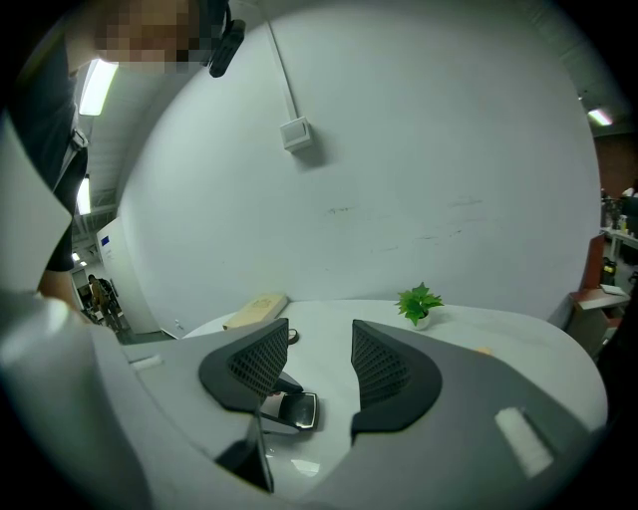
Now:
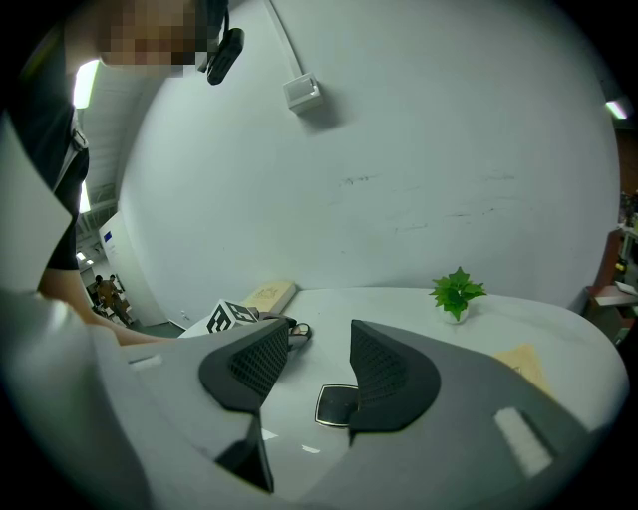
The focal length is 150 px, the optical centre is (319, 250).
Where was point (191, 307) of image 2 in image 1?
[185, 316]
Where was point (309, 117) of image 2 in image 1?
[301, 155]
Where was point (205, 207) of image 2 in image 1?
[208, 224]
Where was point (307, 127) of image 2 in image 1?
[299, 164]
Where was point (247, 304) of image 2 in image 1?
[242, 313]
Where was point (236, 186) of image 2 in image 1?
[238, 209]
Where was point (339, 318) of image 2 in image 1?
[326, 326]
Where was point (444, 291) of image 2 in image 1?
[405, 302]
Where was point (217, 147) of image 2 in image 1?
[222, 173]
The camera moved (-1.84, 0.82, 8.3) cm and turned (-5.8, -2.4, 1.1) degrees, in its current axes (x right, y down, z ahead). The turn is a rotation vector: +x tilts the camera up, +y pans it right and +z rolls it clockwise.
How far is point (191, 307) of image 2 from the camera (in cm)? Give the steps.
Same point in image 1: (185, 316)
Lens distortion: too large to triangulate
Estimated depth: about 101.1 cm
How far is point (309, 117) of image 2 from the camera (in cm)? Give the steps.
Same point in image 1: (301, 155)
Lens distortion: too large to triangulate
Estimated depth: about 32.1 cm
